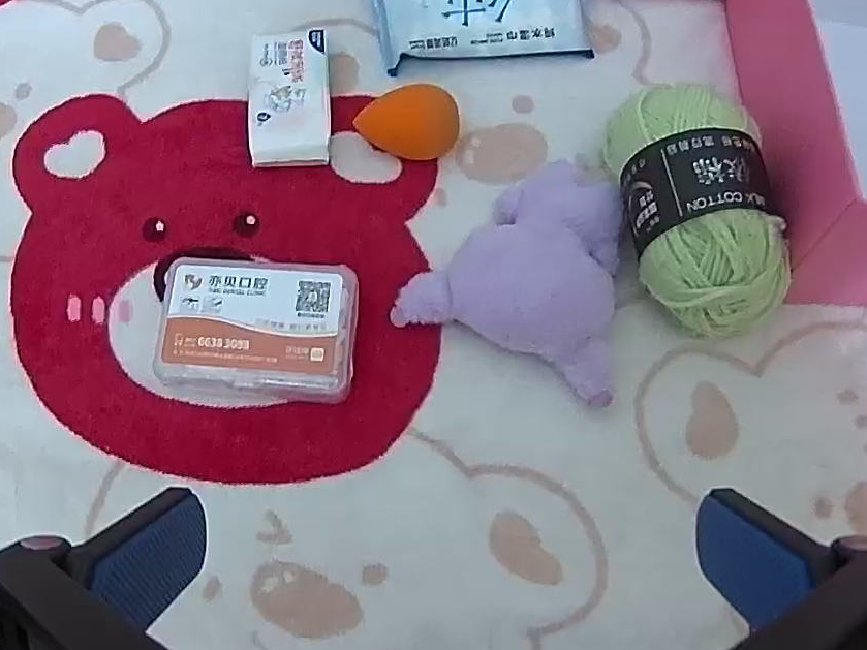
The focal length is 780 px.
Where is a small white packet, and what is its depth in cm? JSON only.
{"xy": [289, 100], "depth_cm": 38.6}
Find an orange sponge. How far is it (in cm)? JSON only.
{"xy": [408, 121], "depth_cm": 37.8}
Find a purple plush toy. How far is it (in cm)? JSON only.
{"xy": [540, 289], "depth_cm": 33.8}
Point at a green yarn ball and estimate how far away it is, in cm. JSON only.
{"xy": [701, 212], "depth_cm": 31.1}
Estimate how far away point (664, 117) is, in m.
0.332
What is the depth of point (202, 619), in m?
0.306
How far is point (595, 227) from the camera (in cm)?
35.6
